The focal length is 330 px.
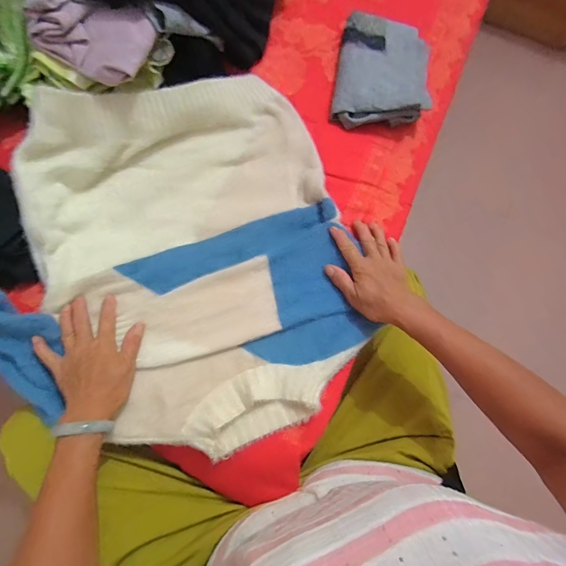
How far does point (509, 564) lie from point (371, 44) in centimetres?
75.5

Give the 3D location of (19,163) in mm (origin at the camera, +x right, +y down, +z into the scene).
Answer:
(-351, -160, 431)

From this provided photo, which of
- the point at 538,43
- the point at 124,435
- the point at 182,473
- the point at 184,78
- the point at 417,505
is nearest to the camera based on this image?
the point at 417,505

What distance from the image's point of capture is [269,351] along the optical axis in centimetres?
43.7

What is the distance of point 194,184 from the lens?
1.696 ft

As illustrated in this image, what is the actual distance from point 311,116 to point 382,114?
0.122 meters

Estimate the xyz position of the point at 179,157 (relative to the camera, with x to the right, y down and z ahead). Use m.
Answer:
(-0.169, -0.204, 0.529)

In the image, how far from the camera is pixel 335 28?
26.41 inches

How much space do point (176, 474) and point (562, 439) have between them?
440 mm

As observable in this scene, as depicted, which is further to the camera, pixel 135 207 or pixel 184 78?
pixel 184 78

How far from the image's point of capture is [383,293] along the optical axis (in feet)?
1.412

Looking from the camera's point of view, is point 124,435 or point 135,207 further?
point 135,207

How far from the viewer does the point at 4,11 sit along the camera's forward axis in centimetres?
44.6

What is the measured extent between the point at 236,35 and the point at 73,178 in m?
0.375

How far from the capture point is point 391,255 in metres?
0.487

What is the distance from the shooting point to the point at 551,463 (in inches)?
12.78

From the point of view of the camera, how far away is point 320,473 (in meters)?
0.429

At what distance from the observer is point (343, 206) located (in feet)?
1.752

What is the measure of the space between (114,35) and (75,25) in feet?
0.156

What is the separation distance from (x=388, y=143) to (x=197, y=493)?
62.6 centimetres

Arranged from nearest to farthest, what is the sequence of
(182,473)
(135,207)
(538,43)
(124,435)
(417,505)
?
(417,505) < (124,435) < (182,473) < (135,207) < (538,43)

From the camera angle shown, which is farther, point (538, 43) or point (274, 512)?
point (538, 43)

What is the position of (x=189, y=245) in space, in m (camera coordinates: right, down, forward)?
(-0.139, -0.056, 0.485)
